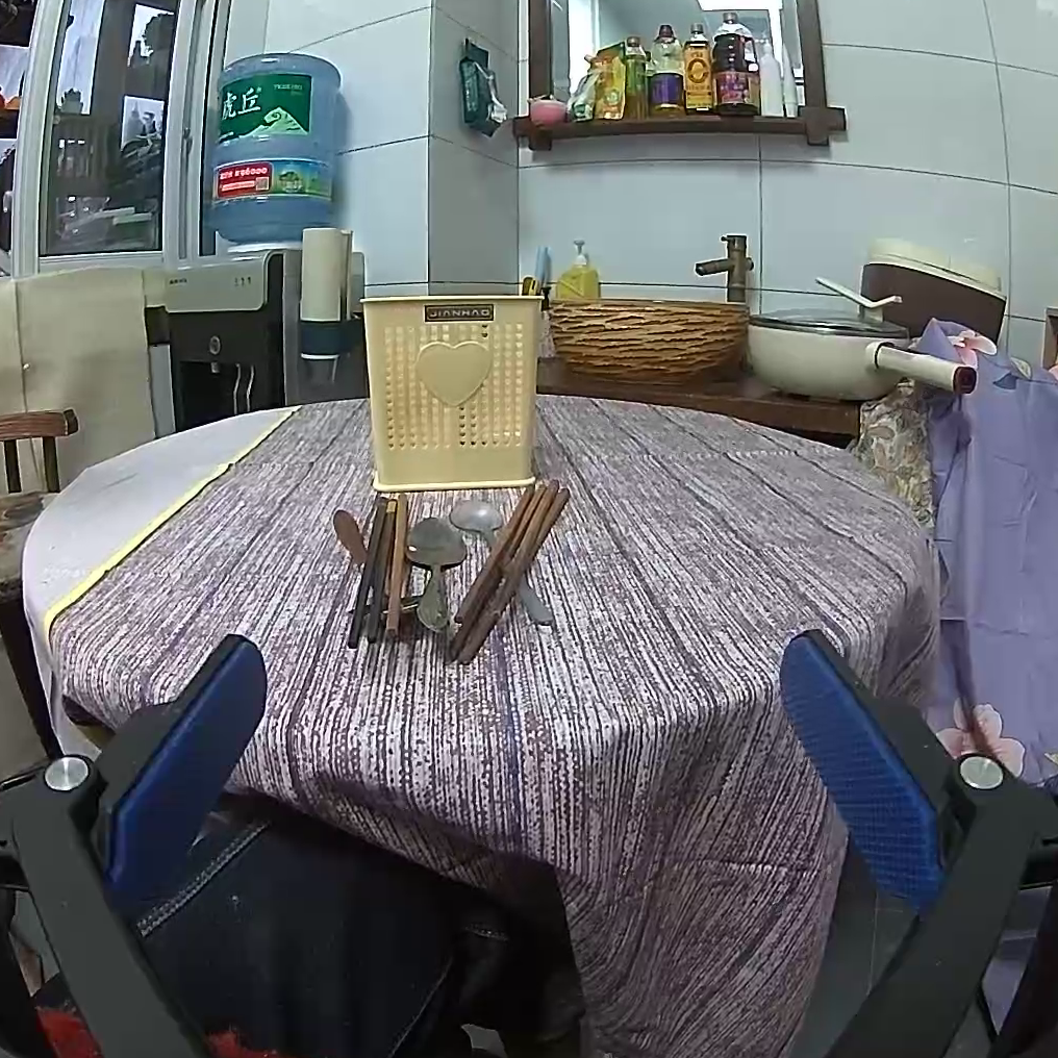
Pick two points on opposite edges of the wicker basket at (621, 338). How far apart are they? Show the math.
True size: about 13.5 cm
Opposite edges: (646, 379), (648, 300)
Apparent size = sqrt((648 - 646)^2 + (379 - 300)^2) = 79 px
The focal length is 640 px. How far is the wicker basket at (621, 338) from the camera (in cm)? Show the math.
Distance = focal length * true size / apparent size = 640 * 13.5 / 79 = 109.4 cm
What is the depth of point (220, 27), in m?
1.13
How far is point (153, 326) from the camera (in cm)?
115.7
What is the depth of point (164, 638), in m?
0.28
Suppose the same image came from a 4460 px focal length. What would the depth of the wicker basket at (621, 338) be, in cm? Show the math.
Distance = focal length * true size / apparent size = 4460 * 13.5 / 79 = 762.2 cm
